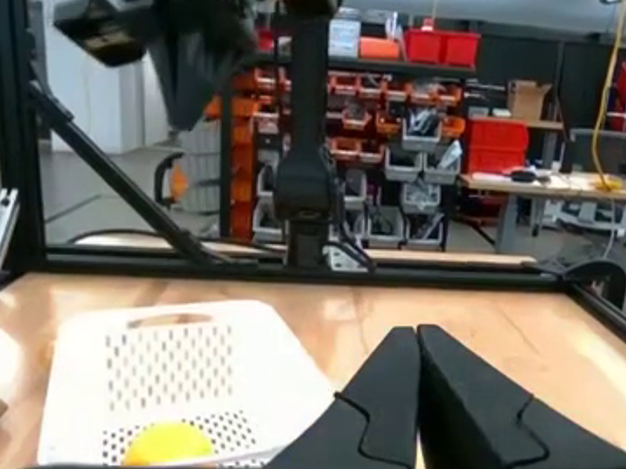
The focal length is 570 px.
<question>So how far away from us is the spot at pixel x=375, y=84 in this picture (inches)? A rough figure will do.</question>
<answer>87 inches.</answer>
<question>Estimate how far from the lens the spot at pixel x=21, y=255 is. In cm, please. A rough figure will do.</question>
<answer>73 centimetres.</answer>
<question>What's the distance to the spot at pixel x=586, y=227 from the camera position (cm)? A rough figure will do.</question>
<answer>344 centimetres.</answer>
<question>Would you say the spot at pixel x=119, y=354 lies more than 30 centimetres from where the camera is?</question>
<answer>Yes.</answer>
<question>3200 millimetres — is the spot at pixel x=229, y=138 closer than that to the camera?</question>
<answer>Yes.</answer>
